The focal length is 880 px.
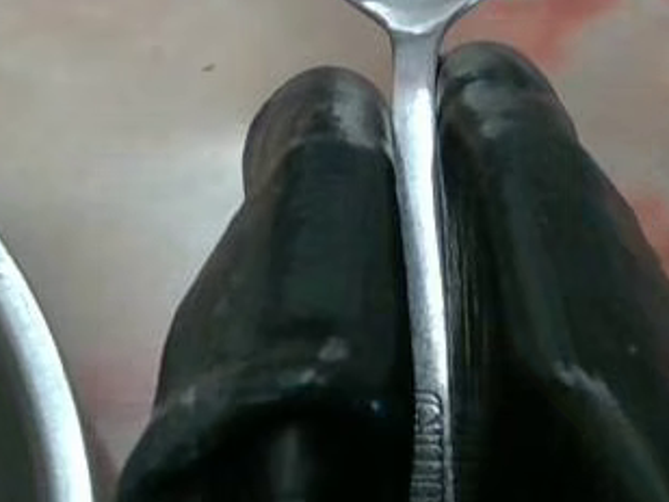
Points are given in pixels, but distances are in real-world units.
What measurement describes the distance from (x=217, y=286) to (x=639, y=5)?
17.9cm

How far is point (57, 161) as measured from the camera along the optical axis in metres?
0.172

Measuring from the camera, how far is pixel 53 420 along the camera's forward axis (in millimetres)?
116

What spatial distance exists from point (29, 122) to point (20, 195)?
19mm

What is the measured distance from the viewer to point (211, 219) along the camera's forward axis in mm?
167

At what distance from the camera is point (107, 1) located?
0.656 feet

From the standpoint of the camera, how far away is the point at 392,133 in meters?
0.098

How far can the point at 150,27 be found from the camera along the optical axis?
19.6 centimetres

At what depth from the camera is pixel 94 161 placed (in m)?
0.173

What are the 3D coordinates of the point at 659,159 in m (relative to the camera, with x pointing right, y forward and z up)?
(0.070, 0.185, 0.020)

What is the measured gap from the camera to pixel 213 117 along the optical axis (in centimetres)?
18.2

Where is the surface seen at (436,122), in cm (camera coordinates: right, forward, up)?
(1.2, 9.9, 1.5)

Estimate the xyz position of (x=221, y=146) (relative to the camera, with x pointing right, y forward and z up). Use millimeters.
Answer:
(-23, 178, 22)

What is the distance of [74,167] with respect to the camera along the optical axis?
17.2 cm
